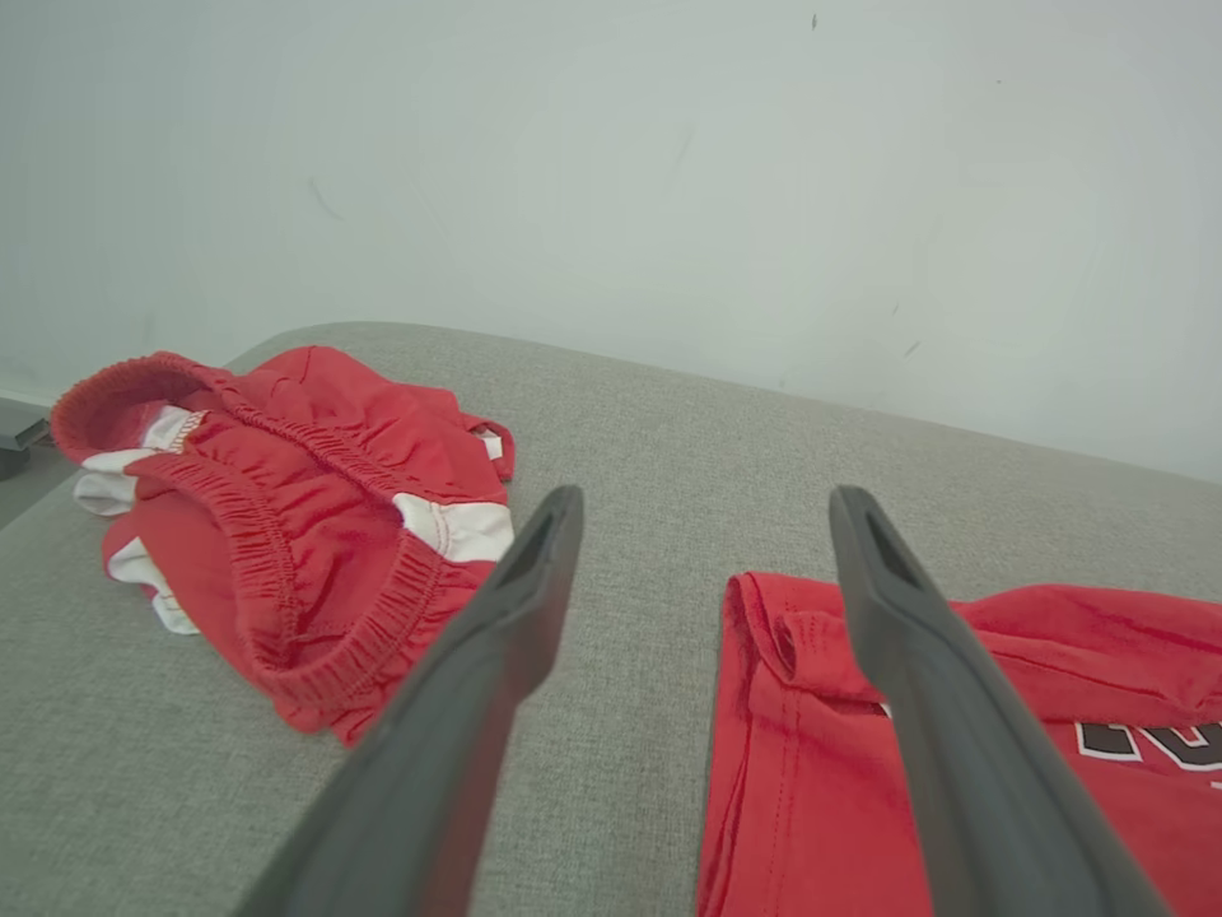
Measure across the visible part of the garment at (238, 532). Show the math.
Real size ≈ 12.8 cm
Opposite edges: (166, 625), (367, 368)
Size in the image = √((367 − 166)² + (625 − 368)²) = 326 px
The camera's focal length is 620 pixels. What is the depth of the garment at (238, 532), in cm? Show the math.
Depth = focal length × real size / size in the image = 620 × 12.8 / 326 = 24.3 cm
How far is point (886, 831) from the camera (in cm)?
18.6
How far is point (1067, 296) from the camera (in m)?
0.579
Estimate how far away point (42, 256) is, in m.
0.571
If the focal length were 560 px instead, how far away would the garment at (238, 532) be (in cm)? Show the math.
Depth = focal length × real size / size in the image = 560 × 12.8 / 326 = 22.0 cm
